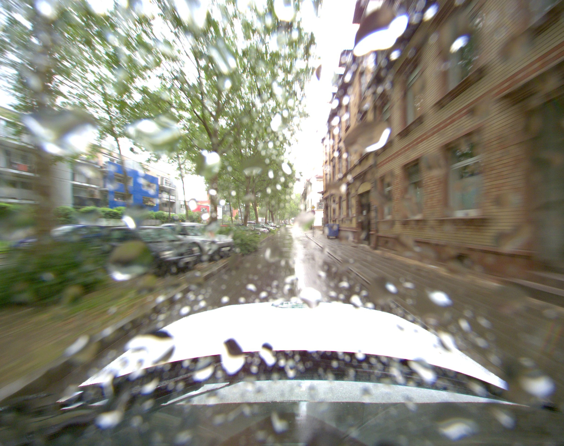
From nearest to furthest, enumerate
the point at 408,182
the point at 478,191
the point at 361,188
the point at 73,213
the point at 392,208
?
the point at 478,191
the point at 408,182
the point at 392,208
the point at 361,188
the point at 73,213

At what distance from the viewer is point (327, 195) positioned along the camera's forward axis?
23.9 meters

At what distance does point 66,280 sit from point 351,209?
47.0 feet

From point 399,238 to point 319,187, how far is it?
109ft

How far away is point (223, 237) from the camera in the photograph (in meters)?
9.15

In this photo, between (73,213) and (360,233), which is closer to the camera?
(360,233)

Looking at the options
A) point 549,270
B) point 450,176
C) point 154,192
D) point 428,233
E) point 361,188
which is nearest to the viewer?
point 549,270

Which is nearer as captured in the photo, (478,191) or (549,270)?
(549,270)

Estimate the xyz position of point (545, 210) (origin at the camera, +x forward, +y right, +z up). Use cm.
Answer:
(398, 490, 21)

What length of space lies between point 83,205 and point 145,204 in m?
11.3

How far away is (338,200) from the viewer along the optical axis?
18841 millimetres

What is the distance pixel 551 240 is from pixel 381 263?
3709 millimetres

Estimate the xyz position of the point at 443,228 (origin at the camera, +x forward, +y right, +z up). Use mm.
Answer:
(6071, 4543, -205)

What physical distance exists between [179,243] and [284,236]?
16713 millimetres

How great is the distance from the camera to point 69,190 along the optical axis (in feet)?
81.4

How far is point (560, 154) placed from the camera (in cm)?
409

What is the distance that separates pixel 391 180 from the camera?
29.8 ft

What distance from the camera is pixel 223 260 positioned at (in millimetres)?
8252

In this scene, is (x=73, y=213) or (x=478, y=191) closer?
(x=478, y=191)

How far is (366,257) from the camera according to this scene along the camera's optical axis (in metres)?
8.34

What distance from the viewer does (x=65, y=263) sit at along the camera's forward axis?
3.95m

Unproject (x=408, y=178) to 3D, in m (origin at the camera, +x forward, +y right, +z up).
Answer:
(8.20, 4.75, 1.64)

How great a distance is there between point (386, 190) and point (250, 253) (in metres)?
7.39
